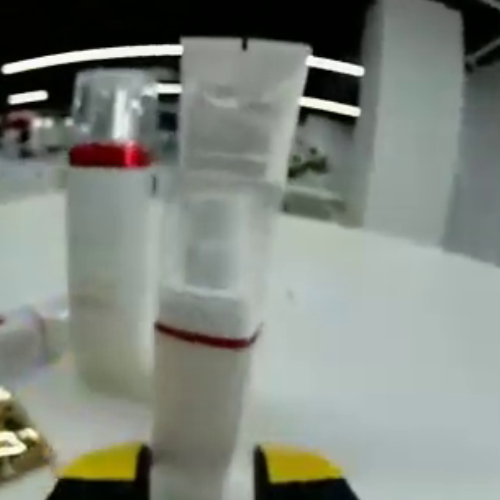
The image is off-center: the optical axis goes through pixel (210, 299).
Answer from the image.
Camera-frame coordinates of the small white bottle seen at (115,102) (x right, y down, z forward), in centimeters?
(-4.2, -9.0, 14.2)
